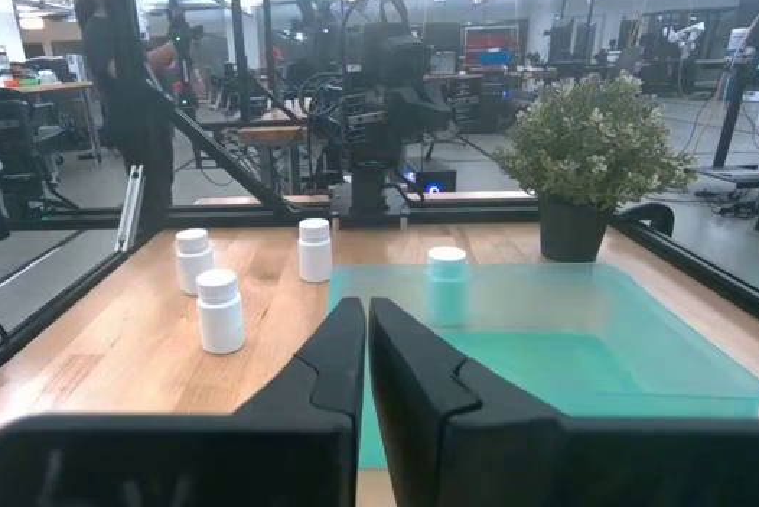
(1) If your eyes travel up the frame, which of the cap at (313,226) or the bottle at (221,319) is the final one they meet?
(A) the bottle (B) the cap
Solution: B
(2) A card covers exactly one half of the image, right or left. Which half must it be if the bottle at (221,319) is showing?
(A) right (B) left
Solution: A
(3) Which side edge of the frame is the bottle at (221,319) farthest from: right or left?
(A) right (B) left
Solution: A
(4) Suppose you tipped the photo onto its side so its top edge faced right. Which of the bottle at (221,319) or the cap at (313,226) would sit nearer the left edge?
(A) the cap (B) the bottle
Solution: B
